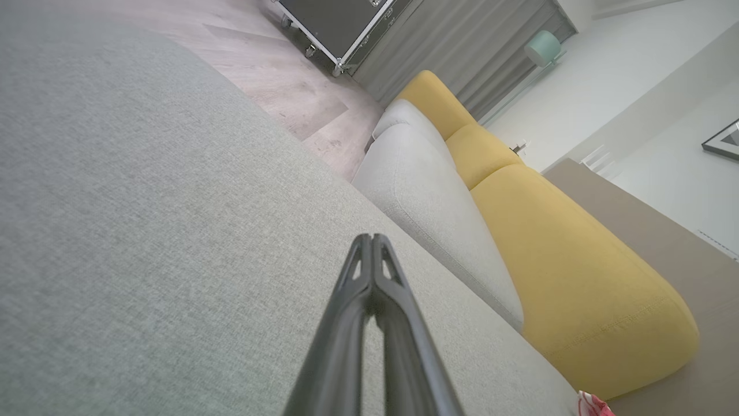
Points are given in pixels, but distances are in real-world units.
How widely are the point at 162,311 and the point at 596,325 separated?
35.54 inches

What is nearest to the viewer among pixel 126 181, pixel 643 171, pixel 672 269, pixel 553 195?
pixel 126 181

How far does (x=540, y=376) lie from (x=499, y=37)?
362.6 centimetres

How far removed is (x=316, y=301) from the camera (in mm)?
207

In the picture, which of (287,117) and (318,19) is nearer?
(287,117)

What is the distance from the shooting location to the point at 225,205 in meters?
0.206

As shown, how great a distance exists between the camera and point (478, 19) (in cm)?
297.4

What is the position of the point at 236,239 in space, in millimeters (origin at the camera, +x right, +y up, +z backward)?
(-91, -13, -193)

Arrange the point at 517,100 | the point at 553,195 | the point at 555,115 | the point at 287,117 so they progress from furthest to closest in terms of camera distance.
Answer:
the point at 517,100
the point at 555,115
the point at 287,117
the point at 553,195

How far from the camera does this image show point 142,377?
0.117 m

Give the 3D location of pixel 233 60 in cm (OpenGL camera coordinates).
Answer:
(-63.1, 74.7, -129.4)

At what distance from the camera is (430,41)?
122.26 inches

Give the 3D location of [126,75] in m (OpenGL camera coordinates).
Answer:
(-0.202, 0.121, -0.226)

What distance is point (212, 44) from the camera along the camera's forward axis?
4.049ft

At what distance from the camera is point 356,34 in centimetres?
219.9

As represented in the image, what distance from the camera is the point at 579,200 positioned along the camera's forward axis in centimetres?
141.8

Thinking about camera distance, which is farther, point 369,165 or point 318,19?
point 318,19

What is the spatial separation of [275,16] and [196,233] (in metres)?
3.028

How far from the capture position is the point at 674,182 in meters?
1.339

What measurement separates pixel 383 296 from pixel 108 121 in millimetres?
226

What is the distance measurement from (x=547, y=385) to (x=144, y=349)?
54.0 cm

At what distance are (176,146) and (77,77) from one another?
80 millimetres

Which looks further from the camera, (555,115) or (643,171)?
(555,115)
